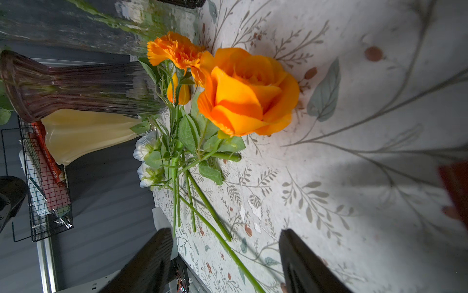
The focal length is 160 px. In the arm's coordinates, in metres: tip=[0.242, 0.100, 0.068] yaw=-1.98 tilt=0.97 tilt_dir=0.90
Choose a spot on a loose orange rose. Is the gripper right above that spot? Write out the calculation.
Loose orange rose: pixel (248, 91)
Where the gripper would land: (294, 199)
Error right in the image ~ -0.008 m
Error up in the image ~ 0.076 m
Image right, in the arm's axes = (cos(yaw), sin(yaw)) = (cos(-1.98), sin(-1.98)) = (-0.398, -0.917)
Image up, in the arm's axes = (-sin(yaw), cos(yaw)) = (0.917, -0.398)
Move = error right * image right + error up * image up = -0.008 * (-0.398, -0.917) + 0.076 * (0.917, -0.398) = (0.073, -0.023) m
Target = tip + move = (0.242, 0.100) + (0.073, -0.023) = (0.315, 0.077) m
Length of the move = sqrt(0.073**2 + (-0.023)**2) = 0.077 m
Lined up (within 0.02 m)? 0.077 >= 0.02, so no
